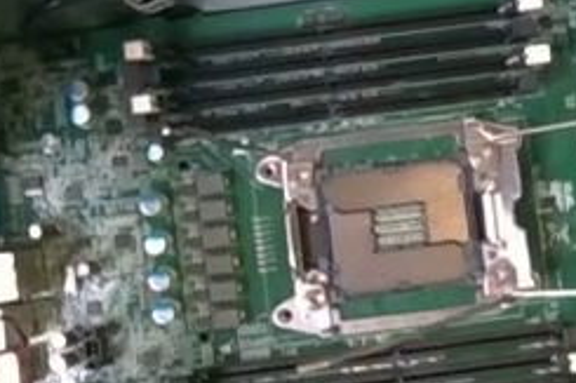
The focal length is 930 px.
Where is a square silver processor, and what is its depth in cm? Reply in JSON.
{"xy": [382, 229], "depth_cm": 35.6}
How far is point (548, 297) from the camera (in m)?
0.356
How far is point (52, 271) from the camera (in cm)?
35.6
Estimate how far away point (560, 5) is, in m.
0.360
